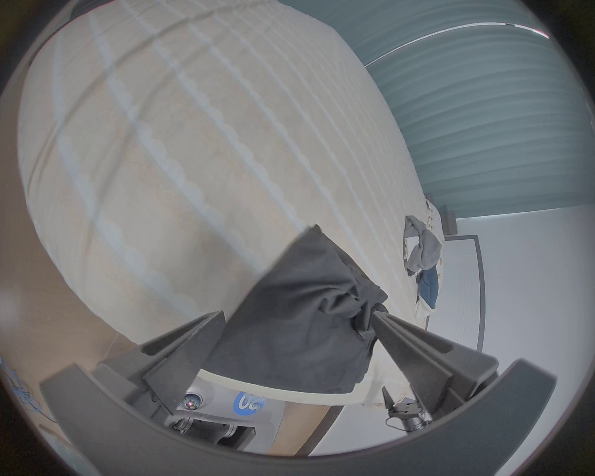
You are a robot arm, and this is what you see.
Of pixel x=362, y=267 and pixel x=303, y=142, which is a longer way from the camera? pixel x=362, y=267
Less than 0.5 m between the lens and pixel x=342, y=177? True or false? True
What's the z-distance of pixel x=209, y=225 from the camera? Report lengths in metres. 0.138
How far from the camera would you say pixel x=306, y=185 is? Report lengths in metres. 0.223
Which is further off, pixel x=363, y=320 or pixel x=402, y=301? pixel x=402, y=301
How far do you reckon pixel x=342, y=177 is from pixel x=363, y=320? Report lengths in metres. 0.262
